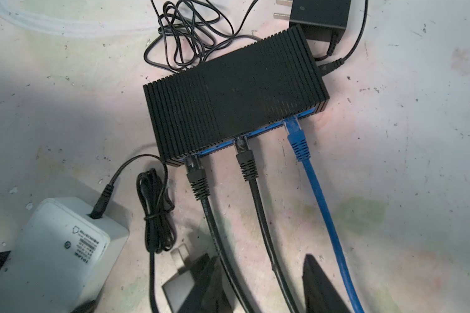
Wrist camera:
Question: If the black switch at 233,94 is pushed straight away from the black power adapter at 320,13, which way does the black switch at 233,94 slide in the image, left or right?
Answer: left

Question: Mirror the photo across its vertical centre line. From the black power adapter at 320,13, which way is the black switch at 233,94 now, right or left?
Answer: right

